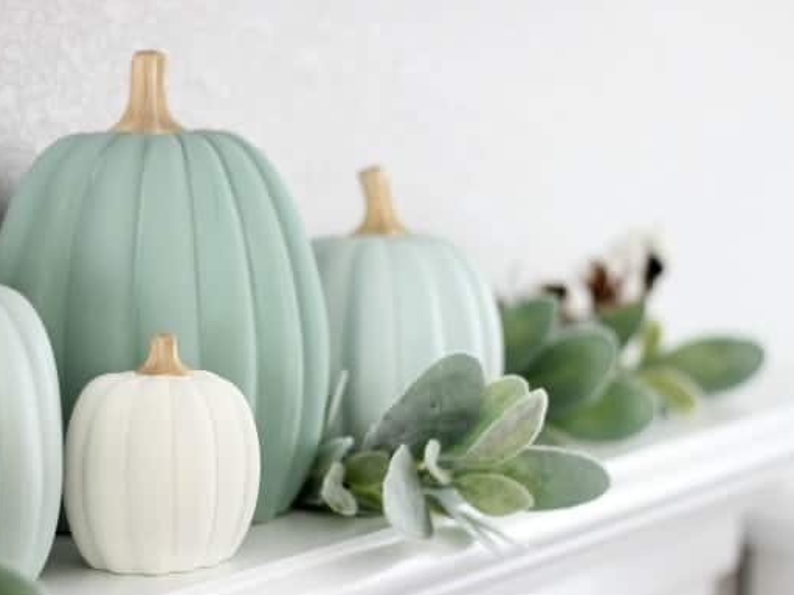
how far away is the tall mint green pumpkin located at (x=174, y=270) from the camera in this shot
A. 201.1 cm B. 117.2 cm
B.
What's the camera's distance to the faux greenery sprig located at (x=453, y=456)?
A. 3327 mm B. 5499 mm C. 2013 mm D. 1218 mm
D.
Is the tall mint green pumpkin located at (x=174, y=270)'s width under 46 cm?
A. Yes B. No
A.
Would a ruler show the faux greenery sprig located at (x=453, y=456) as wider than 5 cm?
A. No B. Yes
B.
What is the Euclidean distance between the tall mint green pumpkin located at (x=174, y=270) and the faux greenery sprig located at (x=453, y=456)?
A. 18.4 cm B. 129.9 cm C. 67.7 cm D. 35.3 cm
A.
